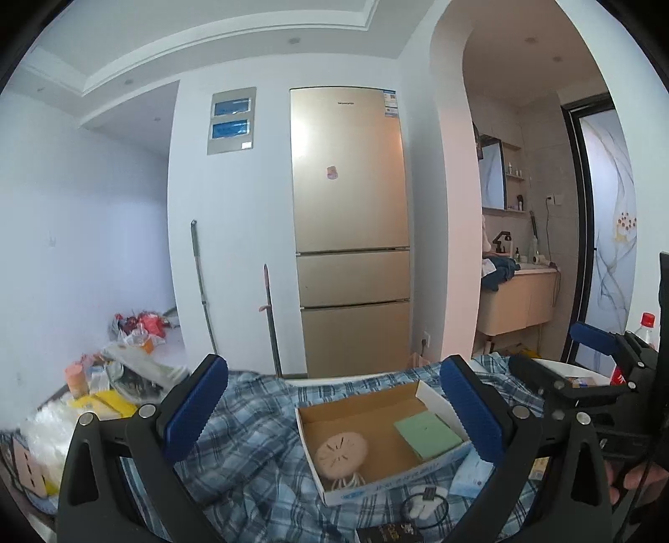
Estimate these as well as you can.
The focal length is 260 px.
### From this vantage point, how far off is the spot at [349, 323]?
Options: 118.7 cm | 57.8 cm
118.7 cm

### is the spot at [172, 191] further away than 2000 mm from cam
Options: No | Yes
No

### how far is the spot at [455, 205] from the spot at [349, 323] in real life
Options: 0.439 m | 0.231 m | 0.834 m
0.834 m

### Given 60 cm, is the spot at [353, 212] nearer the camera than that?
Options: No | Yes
No

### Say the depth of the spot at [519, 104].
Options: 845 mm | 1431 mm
1431 mm

